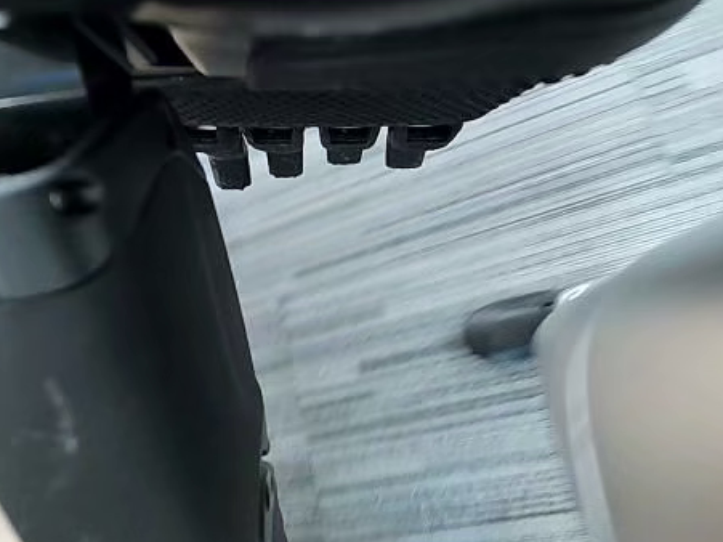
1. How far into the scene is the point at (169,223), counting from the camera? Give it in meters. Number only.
0.059
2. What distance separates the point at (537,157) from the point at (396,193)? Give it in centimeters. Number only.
17.0
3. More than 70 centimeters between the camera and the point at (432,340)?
No.
